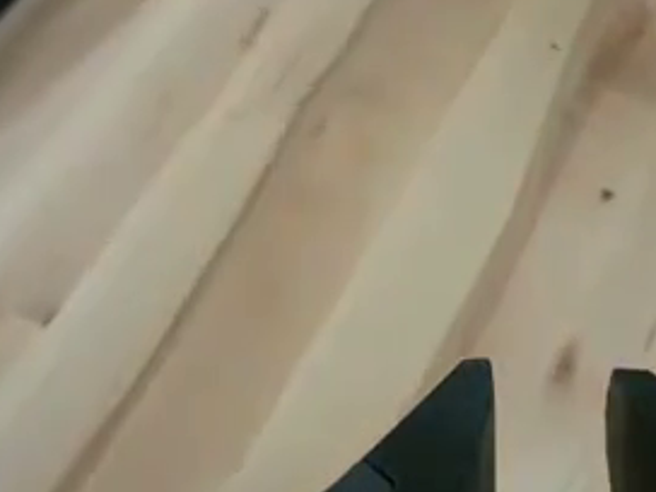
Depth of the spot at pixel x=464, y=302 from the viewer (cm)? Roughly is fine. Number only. 32
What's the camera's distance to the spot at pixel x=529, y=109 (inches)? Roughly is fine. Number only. 14
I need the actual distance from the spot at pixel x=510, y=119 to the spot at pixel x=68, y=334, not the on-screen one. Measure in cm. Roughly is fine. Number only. 20
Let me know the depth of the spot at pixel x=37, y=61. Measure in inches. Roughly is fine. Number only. 14
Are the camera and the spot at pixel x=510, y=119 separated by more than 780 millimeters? no
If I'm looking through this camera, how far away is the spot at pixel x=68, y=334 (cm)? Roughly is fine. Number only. 32
